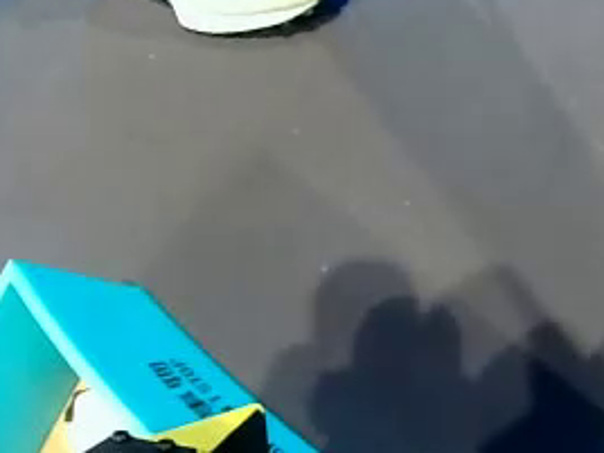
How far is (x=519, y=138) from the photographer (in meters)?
0.324

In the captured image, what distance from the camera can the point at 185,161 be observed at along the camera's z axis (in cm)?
36.9

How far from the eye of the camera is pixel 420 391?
0.989ft

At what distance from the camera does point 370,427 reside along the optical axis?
303 mm

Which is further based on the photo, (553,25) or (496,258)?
(553,25)

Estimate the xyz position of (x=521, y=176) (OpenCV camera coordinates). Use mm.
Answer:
(158, -37, 318)

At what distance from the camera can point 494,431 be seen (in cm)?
28.6

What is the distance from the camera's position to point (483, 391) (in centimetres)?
29.3

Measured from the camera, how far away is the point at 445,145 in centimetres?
33.4

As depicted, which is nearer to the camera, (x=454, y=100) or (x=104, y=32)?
(x=454, y=100)

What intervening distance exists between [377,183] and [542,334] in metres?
0.159

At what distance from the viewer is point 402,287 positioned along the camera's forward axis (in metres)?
0.318

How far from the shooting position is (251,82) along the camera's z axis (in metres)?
0.374

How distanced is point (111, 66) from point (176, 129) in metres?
0.111

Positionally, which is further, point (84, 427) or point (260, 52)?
point (260, 52)

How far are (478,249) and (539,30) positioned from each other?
0.198 metres

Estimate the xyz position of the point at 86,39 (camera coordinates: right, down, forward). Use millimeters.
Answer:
(-230, -181, 424)

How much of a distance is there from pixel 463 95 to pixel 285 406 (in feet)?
0.864

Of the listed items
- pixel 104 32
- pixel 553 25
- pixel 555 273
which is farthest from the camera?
pixel 104 32

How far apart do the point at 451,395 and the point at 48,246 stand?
35.1cm

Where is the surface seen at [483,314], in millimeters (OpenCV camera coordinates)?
(122, 61, 304)

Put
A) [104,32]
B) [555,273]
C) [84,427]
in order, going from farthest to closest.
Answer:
[104,32]
[555,273]
[84,427]

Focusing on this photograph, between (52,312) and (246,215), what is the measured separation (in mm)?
169
